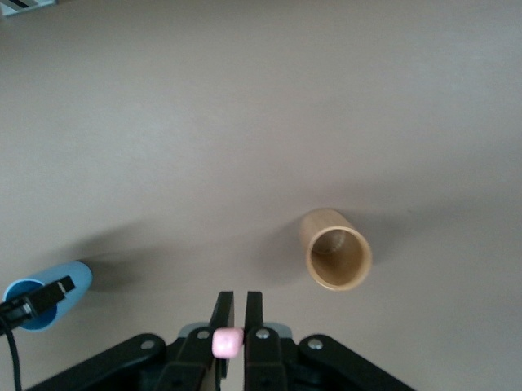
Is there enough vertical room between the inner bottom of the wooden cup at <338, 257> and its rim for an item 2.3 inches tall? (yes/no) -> Yes
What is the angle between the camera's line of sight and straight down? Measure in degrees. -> 9 deg
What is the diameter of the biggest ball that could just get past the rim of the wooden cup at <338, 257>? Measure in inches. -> 2.9 inches
